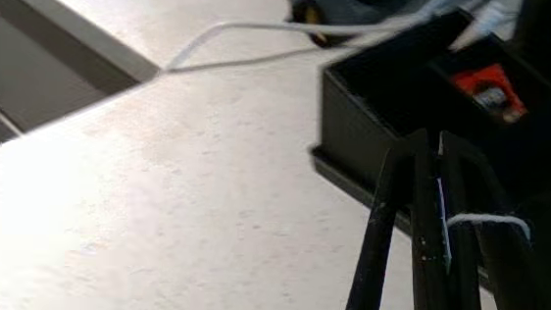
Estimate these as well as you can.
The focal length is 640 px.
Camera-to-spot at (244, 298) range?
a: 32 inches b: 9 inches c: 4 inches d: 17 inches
d: 17 inches
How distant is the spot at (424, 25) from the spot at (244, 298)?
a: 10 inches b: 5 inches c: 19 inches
a: 10 inches
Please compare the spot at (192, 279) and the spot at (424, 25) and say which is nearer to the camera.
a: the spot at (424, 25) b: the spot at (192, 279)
b: the spot at (192, 279)
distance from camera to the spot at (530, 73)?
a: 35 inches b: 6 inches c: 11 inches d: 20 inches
d: 20 inches
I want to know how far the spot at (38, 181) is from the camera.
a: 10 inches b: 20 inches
b: 20 inches
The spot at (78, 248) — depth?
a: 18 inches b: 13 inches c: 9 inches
a: 18 inches
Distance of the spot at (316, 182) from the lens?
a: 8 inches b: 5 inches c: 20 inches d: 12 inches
c: 20 inches
